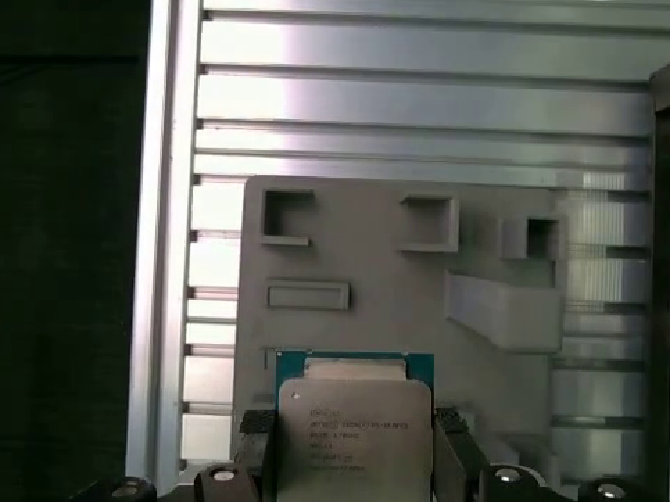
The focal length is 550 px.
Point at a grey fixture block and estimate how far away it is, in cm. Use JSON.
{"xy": [519, 318], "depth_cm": 24.0}
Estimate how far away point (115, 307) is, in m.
1.225
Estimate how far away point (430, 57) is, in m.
0.395
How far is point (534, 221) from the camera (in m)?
0.350
